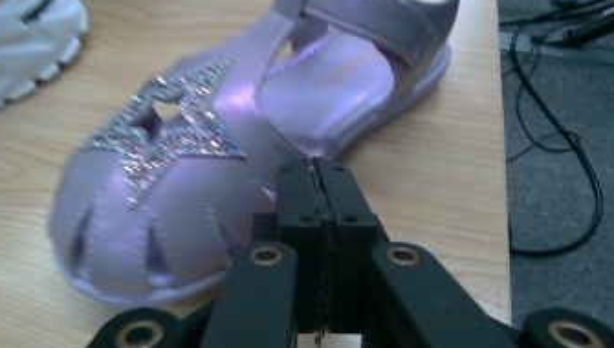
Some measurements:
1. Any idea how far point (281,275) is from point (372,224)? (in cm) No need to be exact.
2
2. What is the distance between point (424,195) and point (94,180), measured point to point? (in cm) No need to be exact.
11
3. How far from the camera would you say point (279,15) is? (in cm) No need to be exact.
12
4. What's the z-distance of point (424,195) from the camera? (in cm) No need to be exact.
15
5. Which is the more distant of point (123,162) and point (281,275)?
point (123,162)
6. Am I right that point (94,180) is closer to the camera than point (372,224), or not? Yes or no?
No
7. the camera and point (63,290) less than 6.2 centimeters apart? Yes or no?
No
